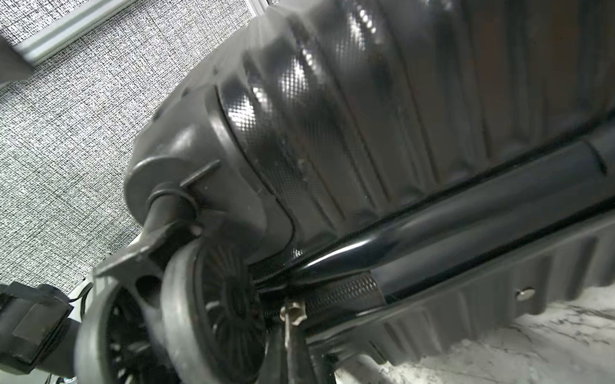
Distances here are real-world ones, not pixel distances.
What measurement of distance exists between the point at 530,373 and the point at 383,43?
0.213 m

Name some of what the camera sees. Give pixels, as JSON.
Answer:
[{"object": "twin wheel", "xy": [208, 323]}]

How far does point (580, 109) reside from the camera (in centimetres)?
9.7

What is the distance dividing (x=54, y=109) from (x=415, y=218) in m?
0.734

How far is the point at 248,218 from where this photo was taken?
0.103m

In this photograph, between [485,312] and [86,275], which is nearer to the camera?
[485,312]

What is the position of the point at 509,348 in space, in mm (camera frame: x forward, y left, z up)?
(185, -138, -101)

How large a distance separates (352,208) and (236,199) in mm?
48

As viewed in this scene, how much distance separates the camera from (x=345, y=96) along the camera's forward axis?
8.6cm

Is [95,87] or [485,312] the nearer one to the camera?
[485,312]

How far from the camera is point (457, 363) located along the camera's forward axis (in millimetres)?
191

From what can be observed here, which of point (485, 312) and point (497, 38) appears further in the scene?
point (485, 312)

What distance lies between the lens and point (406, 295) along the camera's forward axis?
0.120 meters

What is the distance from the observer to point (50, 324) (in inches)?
11.99

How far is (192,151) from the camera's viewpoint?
91 millimetres

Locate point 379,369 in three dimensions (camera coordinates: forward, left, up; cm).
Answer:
(20.8, -5.7, -13.4)

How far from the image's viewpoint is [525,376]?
0.568 ft

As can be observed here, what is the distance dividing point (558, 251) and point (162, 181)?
16.7 centimetres
